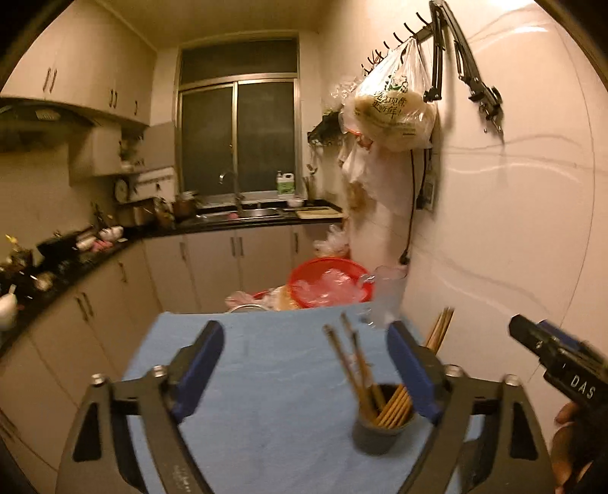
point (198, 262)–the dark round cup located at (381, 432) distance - 155.6 cm
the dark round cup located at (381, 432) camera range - 22.2 cm
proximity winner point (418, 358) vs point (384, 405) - point (418, 358)
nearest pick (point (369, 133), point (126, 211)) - point (369, 133)
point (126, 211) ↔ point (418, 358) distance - 179.7 cm
